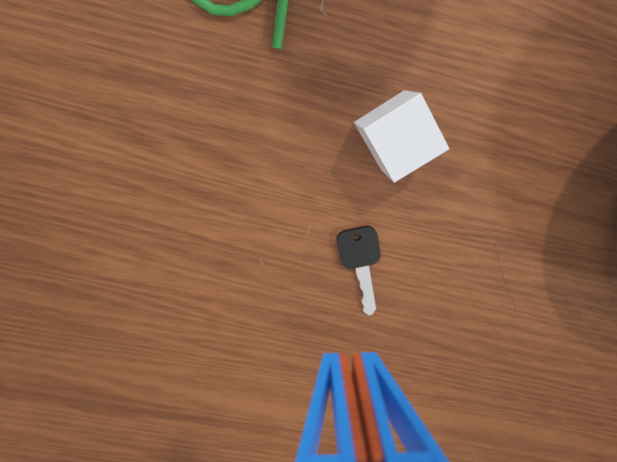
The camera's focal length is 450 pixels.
> Calculate the distance from the cube seen at column 402, row 134 to the key seen at column 360, row 259. Use cm. A rough figure will do.
7 centimetres.
> Determine whether the spot at column 12, row 111 is positioned at a distance of less than 35 centimetres from the camera. (Y/N)
Y.
> Find the distance between the cube seen at column 402, row 134 and the camera. Use cm. A rough figure will do.
18 centimetres.
> Give me the direct distance from the spot at column 606, row 193 to the spot at column 5, row 157. Use cm. A rough figure will do.
29 centimetres.
